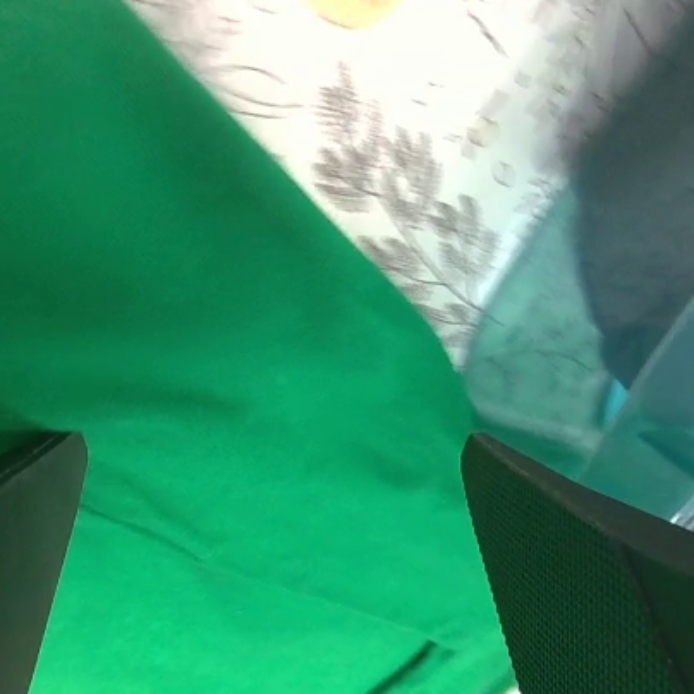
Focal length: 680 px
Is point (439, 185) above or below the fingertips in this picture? Above.
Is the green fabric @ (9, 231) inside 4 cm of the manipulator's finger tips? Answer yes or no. No.
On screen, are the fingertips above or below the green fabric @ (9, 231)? Below.
